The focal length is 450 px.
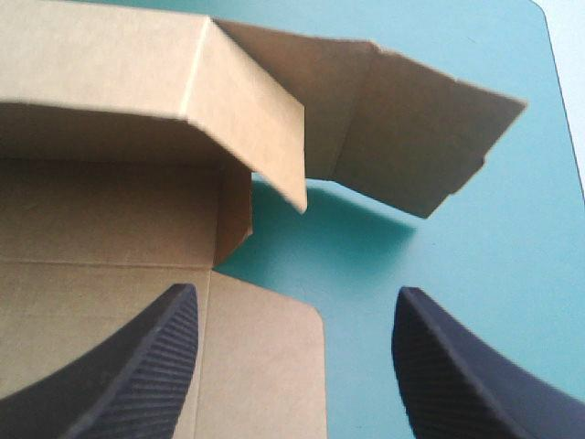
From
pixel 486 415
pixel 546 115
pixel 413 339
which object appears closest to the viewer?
pixel 486 415

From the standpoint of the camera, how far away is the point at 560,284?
1.379 feet

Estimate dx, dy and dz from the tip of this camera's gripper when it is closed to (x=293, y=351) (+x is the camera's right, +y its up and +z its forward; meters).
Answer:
(0.001, -0.091, 0.243)

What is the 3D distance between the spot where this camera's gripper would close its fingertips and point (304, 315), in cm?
26.5

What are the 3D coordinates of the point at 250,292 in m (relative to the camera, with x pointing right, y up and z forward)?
(-0.034, -0.080, 0.383)

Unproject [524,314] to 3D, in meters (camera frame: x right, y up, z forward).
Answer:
(0.206, -0.103, 0.403)

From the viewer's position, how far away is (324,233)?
1.371 ft

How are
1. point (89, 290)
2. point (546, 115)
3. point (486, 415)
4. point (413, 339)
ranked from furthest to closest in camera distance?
point (546, 115)
point (89, 290)
point (413, 339)
point (486, 415)

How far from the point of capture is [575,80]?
1.882 ft

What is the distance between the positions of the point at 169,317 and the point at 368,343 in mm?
308

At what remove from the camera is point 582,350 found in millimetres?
394

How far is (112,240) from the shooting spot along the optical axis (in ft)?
1.26

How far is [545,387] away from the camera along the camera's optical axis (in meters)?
0.08

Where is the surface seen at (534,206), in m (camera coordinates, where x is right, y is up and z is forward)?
(0.244, -0.008, 0.458)

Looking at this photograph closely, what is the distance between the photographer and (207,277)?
1.247 feet

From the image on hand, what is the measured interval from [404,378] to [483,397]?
43mm

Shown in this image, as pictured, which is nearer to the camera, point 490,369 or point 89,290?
point 490,369

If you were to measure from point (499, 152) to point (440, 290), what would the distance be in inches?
7.00

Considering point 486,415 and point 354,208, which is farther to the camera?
point 354,208

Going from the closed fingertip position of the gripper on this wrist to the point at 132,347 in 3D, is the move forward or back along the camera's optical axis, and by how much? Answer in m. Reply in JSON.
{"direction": "back", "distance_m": 0.037}

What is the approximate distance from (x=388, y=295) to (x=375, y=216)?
77mm

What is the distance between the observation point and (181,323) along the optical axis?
0.10 m

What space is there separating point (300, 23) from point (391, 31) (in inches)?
4.42

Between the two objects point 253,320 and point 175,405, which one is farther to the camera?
point 253,320

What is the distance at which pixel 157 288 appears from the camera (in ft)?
1.21

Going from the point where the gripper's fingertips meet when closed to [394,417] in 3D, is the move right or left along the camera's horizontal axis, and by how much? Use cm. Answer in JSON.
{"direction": "right", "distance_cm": 7.8}

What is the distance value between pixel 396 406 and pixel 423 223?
0.17 meters
